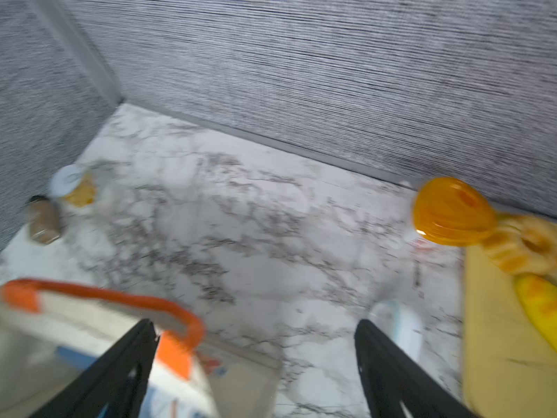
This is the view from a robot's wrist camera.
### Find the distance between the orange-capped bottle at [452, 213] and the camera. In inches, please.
13.6

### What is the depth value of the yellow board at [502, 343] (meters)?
0.379

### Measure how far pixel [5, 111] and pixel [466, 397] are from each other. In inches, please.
37.5

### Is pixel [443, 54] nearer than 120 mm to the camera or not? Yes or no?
No.

